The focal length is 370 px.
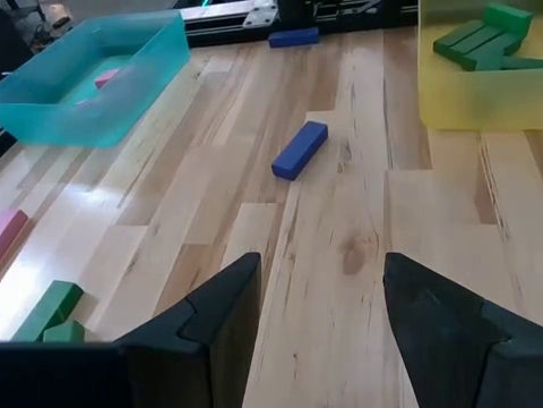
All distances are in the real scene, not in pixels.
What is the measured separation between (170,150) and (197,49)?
0.266m

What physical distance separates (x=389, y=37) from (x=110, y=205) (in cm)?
43.3

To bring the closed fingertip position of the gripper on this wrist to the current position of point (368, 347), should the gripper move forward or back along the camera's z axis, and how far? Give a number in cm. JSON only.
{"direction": "forward", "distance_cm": 13.0}

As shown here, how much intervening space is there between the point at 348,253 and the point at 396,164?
0.361ft

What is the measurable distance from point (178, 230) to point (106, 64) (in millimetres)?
438

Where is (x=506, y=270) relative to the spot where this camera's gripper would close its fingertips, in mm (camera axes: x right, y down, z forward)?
(152, 28, 143)

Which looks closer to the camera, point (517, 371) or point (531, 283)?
point (517, 371)

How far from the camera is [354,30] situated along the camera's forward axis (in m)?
0.549

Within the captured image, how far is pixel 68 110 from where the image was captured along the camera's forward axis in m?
0.435

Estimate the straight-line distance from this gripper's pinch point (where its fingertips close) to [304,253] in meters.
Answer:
0.193

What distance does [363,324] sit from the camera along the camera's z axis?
24.9 centimetres

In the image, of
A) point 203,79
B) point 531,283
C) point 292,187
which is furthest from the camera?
point 203,79

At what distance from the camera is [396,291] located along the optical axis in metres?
0.094

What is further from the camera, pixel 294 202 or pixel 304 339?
pixel 294 202

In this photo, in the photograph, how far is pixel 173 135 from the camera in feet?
1.507

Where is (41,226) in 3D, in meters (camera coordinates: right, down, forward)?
(-0.240, 0.023, 0.395)

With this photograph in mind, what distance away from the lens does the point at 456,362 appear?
67mm

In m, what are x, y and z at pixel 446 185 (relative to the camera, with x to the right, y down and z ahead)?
(0.155, -0.017, 0.315)

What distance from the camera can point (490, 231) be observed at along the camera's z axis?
27.5 centimetres

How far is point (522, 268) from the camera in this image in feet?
0.820

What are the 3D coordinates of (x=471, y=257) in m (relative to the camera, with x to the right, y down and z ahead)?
(0.150, 0.040, 0.264)

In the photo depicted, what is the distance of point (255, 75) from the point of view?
521 mm

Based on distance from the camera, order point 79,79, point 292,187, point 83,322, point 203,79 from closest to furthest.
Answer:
point 83,322
point 292,187
point 203,79
point 79,79

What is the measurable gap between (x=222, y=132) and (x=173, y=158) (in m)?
0.064

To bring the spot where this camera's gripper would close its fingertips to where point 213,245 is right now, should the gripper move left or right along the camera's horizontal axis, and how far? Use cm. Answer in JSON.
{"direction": "left", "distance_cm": 6.7}

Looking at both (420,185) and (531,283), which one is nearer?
(531,283)

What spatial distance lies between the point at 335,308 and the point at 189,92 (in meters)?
0.387
